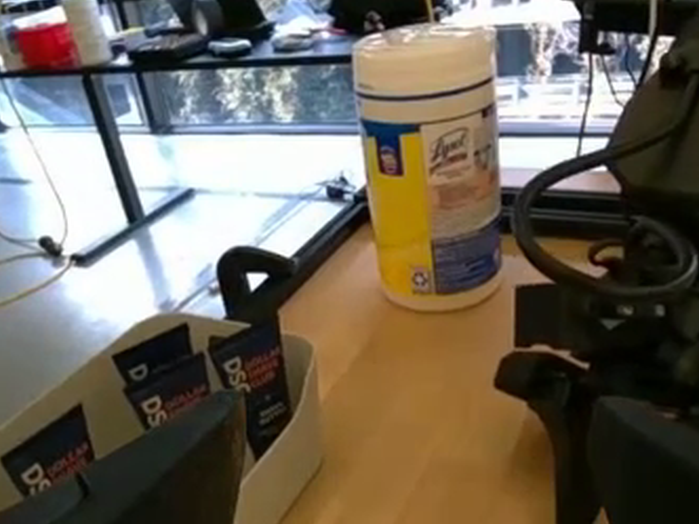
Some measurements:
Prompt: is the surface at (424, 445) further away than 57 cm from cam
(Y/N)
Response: N

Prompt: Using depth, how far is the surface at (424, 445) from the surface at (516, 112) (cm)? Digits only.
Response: 299.0

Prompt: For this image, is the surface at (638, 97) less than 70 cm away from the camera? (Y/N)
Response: Y

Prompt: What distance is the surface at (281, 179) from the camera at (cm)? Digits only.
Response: 329.6

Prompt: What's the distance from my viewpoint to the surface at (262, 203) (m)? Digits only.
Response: 3.075

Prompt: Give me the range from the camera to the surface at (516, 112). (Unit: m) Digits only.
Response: 3.214

